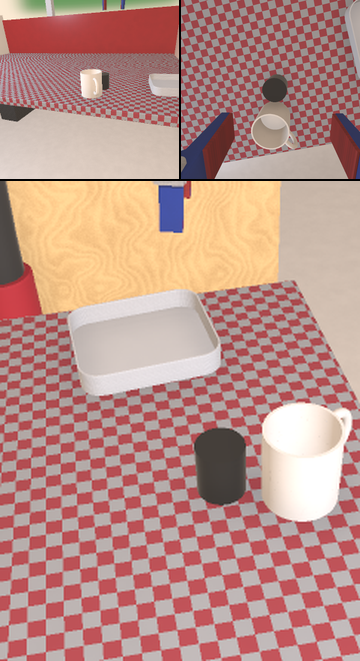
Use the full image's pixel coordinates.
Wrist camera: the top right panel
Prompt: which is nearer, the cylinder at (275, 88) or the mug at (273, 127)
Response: cylinder

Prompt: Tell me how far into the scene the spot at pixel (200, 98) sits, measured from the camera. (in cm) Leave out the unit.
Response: 42.2

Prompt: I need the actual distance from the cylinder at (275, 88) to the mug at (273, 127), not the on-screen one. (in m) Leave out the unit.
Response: 0.125

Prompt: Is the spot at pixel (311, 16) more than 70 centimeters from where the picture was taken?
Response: Nope.

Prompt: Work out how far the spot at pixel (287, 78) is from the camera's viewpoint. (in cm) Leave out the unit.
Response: 38.1

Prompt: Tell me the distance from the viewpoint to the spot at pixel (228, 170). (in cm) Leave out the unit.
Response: 124.4

